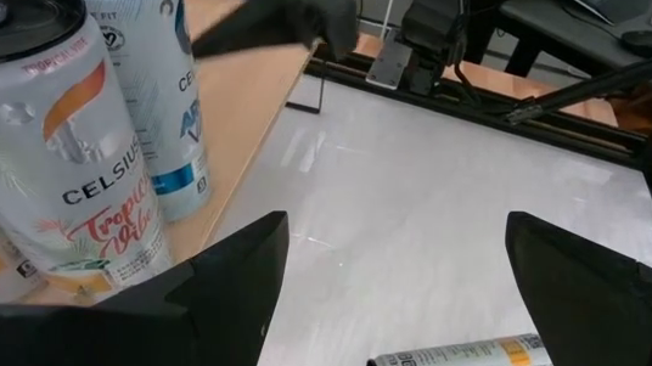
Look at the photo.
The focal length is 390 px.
(1) To center the gripper on the canned beverage at [515, 354], go left or right?
Solution: right
(2) What's the approach-axis offset to the canned beverage at [515, 354] from the fingertips?
Solution: 145 mm
(3) Does the robot need to move its hand up or down, as its camera sees things, to point at the canned beverage at [515, 354]?
Solution: down
